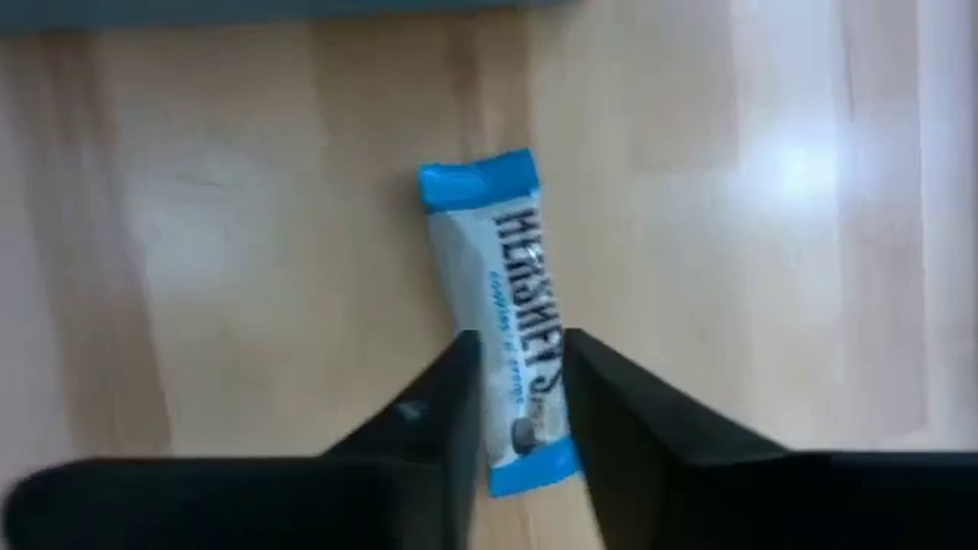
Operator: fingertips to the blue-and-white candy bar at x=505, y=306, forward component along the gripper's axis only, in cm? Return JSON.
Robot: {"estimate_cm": 2.3}
